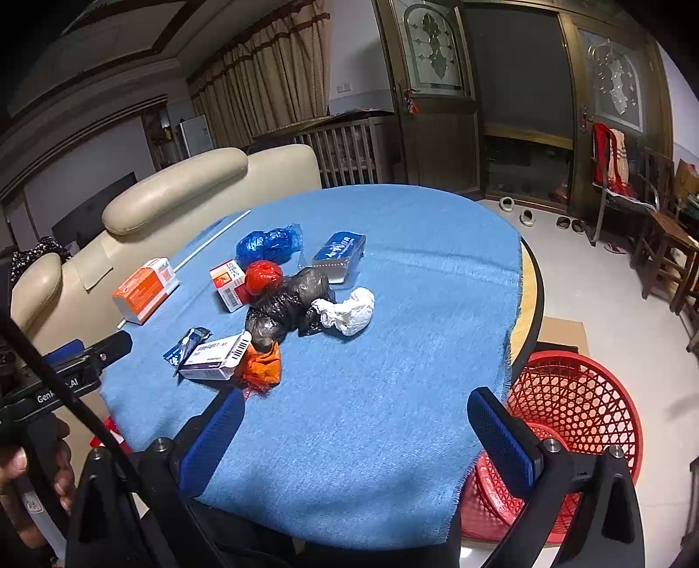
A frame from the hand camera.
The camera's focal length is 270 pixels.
more remote of the orange wad at column 262, row 365 and the spot at pixel column 523, row 114 - the spot at pixel column 523, row 114
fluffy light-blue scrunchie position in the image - not in the image
